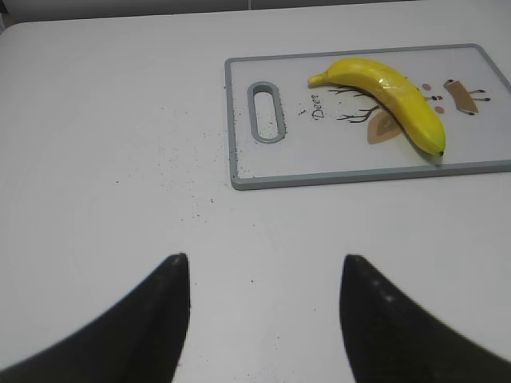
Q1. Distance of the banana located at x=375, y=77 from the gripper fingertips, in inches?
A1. 15.8 inches.

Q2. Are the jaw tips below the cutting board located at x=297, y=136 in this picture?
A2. Yep.

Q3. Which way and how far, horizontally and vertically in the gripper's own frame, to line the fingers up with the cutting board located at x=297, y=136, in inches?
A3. 1.7 inches right; 1.5 inches down.

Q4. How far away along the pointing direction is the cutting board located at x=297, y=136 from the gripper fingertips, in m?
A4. 0.344 meters.

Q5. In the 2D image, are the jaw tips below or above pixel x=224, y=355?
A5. Above.

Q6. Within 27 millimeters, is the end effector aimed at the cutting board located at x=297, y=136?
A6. Nope.

